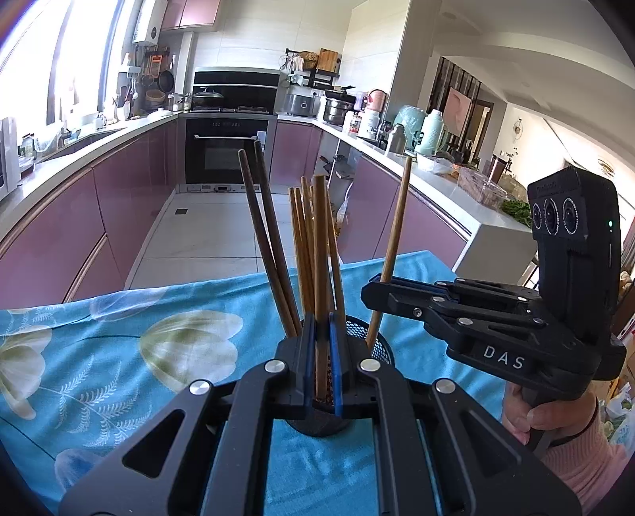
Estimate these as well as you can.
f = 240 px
* **the spot at column 220, row 257 observed depth:** 146.8 cm
* **spatial distance the spot at column 468, row 280 to the spot at column 393, row 395:** 13.0 cm
* **estimated depth of the spot at column 393, row 395:** 6.3 cm
* **line length the spot at column 365, row 84 to the spot at column 256, row 356:** 215.6 cm
* **distance from camera to the spot at column 468, row 280:** 15.7 cm
* **the spot at column 467, row 193 distance from viewpoint:** 81.5 cm
* **range offset the spot at column 365, row 84 behind the spot at column 464, row 204:** 99.7 cm
* **range to the spot at column 256, row 356:** 25.5 cm
